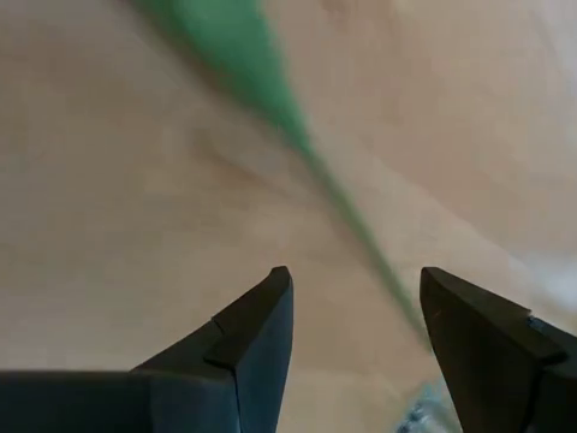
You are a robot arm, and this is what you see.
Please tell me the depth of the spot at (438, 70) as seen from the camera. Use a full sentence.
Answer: The distance from the camera to the spot at (438, 70) is 16.0 centimetres.
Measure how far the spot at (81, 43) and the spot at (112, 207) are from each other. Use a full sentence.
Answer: As the crow flies, the spot at (81, 43) to the spot at (112, 207) is 4.2 centimetres.
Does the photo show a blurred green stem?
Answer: Yep
